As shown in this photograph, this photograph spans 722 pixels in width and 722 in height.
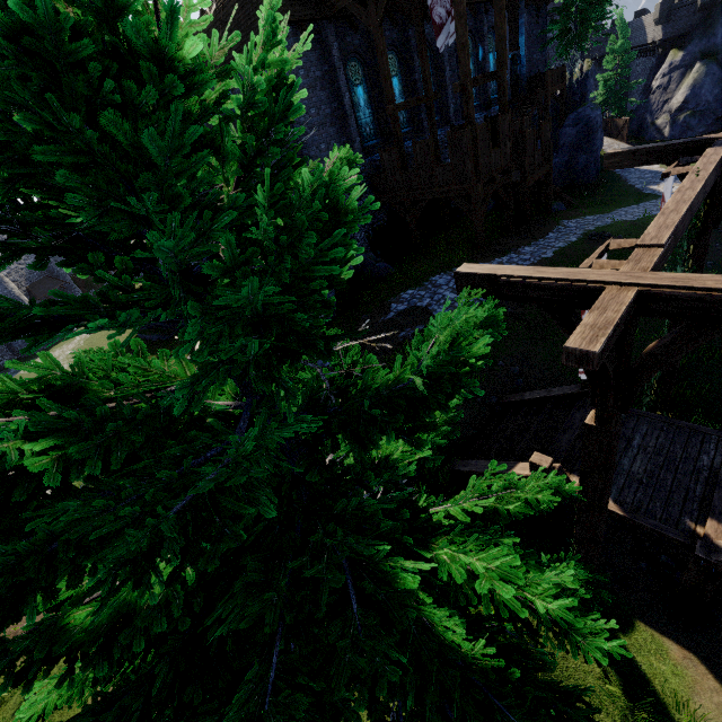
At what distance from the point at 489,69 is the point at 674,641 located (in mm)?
31741

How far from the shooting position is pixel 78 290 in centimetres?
4278

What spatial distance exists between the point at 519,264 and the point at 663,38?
143ft

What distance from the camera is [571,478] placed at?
25.1 feet

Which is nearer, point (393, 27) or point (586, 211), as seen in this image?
point (393, 27)

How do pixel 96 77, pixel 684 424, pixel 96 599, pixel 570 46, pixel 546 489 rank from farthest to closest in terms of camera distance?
pixel 570 46 → pixel 684 424 → pixel 546 489 → pixel 96 599 → pixel 96 77

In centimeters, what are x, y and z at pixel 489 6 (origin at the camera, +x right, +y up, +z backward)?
(863, 2393, -2434)

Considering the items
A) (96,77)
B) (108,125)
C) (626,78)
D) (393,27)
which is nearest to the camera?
(96,77)

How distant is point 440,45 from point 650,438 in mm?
18243

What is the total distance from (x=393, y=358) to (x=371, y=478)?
10.6 meters

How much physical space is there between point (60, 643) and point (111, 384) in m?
1.59

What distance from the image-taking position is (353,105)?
18.6 metres

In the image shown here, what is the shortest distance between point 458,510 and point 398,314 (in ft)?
38.2

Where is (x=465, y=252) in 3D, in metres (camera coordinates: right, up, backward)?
(5.05, 5.26, -17.45)

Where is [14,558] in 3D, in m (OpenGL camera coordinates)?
(-1.19, -0.68, -1.24)

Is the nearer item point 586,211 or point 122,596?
point 122,596

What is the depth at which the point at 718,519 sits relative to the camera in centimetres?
620

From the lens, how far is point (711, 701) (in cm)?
542

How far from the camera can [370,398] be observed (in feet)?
9.03

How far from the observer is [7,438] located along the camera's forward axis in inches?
60.0

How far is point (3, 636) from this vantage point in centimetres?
216

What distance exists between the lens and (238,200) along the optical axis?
177 cm
